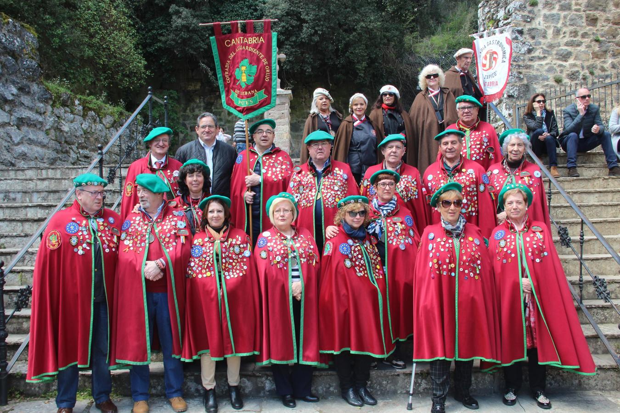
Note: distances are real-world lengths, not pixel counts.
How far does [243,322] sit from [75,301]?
1290mm

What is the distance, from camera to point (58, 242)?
364 centimetres

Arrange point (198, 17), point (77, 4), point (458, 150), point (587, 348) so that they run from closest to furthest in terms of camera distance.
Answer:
point (587, 348), point (458, 150), point (77, 4), point (198, 17)

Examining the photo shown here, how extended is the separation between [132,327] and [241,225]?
1.53 meters

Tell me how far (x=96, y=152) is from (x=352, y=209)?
7539 millimetres

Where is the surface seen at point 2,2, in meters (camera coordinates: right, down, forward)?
(-5.78, -3.84, 9.02)

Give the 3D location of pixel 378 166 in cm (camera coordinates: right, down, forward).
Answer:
(66, -39, 466)

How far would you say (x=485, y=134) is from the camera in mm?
4918

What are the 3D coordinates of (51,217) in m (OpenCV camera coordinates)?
(-2.06, 0.09, 3.82)

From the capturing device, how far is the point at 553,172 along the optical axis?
270 inches

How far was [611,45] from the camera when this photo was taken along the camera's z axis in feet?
33.8

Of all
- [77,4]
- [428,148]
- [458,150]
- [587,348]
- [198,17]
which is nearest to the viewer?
[587,348]

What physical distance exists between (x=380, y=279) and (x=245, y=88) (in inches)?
95.9

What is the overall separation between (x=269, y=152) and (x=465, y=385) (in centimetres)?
285

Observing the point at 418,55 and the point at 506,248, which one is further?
the point at 418,55

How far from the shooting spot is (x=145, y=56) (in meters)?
15.7

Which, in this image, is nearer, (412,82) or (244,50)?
(244,50)

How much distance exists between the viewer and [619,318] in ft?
15.5

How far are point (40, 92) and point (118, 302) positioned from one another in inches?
263

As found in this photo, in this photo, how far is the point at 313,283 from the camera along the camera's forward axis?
3.94 m

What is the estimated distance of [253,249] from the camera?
4633 mm

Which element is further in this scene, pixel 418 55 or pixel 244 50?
pixel 418 55

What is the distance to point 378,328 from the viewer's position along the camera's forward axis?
390 cm
